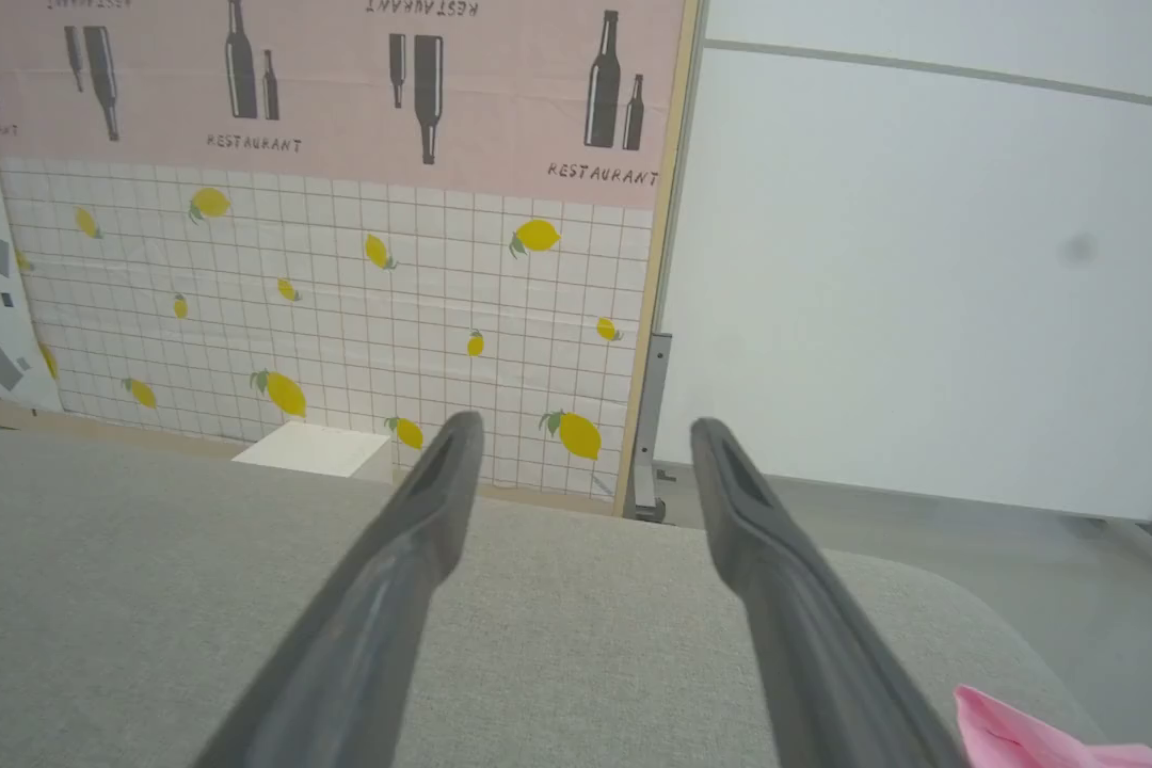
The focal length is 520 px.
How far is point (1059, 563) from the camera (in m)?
1.021
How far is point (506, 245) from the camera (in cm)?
86.3
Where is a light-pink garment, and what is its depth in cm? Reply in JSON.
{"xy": [1010, 739], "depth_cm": 24.4}
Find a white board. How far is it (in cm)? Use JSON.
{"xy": [958, 316], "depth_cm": 97.3}
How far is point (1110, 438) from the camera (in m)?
1.015
